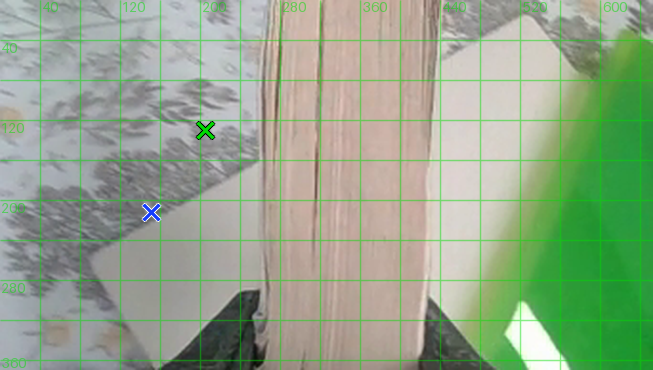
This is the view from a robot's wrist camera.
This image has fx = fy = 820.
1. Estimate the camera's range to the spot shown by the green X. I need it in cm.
About 45.7 centimeters
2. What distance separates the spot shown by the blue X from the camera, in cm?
About 43.6 centimeters
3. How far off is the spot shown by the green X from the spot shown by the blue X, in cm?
About 5.5 centimeters
